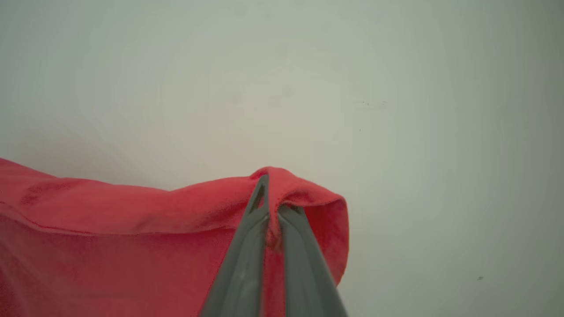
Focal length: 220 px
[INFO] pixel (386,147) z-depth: 28.7 centimetres.
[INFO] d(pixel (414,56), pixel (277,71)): 17.4 centimetres.
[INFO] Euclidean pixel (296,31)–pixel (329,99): 9.8 centimetres.
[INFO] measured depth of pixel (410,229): 27.9 centimetres.
